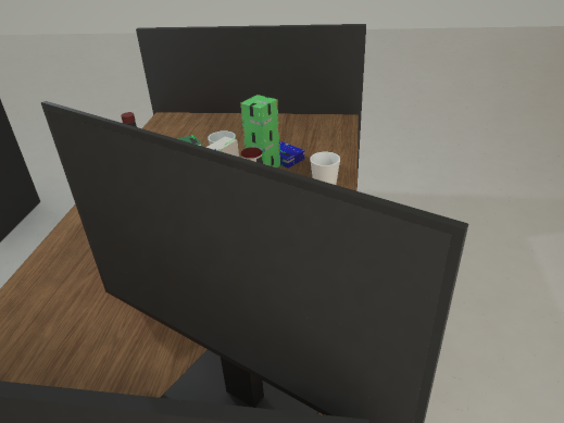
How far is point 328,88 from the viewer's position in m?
1.608

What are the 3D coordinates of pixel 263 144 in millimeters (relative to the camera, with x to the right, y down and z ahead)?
(-49, -178, 1270)

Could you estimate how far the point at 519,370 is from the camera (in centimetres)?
151.6

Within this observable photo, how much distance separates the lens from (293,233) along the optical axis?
461 millimetres

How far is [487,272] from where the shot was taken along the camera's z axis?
189.9cm

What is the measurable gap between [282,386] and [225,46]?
48.84 inches

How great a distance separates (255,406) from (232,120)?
3.685 ft

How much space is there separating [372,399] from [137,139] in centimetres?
38.5

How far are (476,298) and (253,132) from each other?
108.5 cm

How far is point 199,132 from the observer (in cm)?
158.4

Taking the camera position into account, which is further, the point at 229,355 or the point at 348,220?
the point at 229,355

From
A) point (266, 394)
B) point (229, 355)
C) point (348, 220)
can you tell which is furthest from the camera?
point (266, 394)

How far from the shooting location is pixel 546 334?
1631mm

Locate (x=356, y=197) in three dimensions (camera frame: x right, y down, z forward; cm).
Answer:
(6.2, -1.2, 39.7)

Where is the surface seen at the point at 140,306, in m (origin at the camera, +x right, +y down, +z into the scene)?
(-0.221, 0.148, 0.744)

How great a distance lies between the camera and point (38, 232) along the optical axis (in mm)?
2255

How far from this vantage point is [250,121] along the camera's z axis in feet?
4.131

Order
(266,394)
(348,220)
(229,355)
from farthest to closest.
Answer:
(266,394) > (229,355) > (348,220)

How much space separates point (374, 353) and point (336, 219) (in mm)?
156

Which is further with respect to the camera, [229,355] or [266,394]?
[266,394]

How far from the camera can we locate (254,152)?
114.7cm

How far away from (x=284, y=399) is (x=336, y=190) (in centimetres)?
44.6
